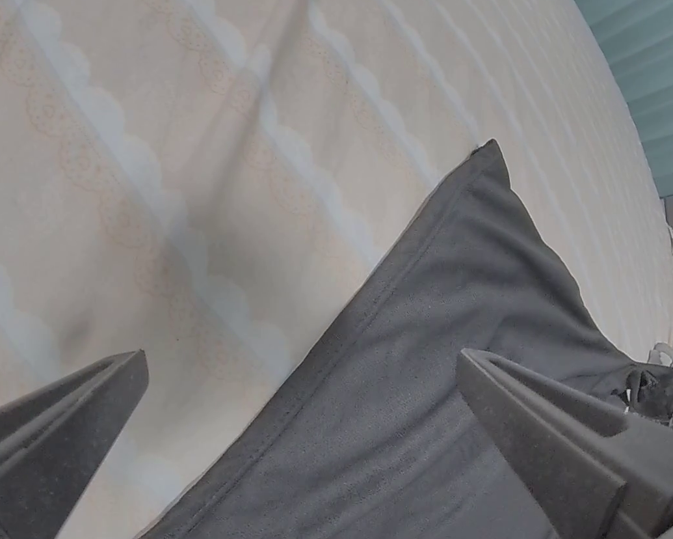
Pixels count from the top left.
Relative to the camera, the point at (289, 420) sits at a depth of 157mm.
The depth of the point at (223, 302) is 144mm.
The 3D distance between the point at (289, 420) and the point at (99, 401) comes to 100mm.
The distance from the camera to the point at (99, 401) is 70mm.
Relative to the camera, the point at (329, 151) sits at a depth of 175mm.
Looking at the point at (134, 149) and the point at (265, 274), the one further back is the point at (265, 274).
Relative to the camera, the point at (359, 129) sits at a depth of 187mm.
